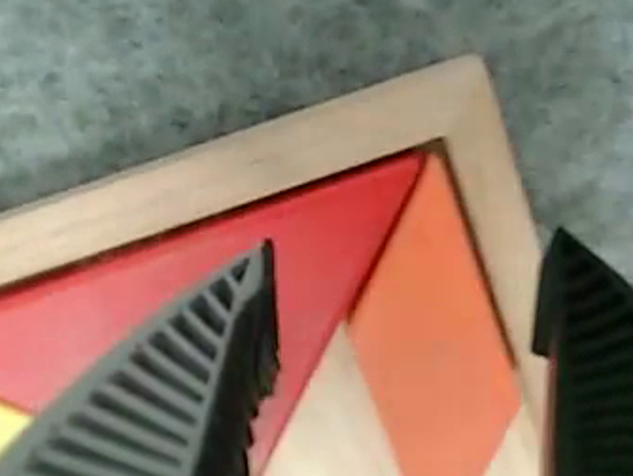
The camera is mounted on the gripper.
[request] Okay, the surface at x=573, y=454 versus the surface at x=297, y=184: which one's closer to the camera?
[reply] the surface at x=573, y=454
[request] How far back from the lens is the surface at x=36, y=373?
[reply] 0.139 m
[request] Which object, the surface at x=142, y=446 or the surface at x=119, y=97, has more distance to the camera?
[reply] the surface at x=119, y=97
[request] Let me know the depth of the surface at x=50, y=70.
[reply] 0.120 m
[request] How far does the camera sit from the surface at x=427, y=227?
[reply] 0.127 m
